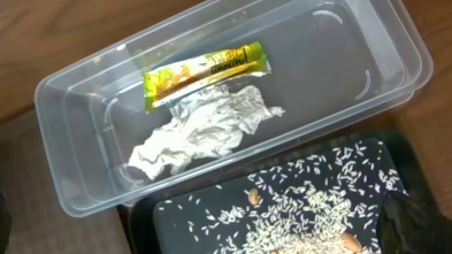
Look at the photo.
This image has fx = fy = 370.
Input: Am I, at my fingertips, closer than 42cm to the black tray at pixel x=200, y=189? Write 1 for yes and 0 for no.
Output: 1
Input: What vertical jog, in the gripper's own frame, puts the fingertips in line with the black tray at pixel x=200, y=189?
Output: down by 19.2cm
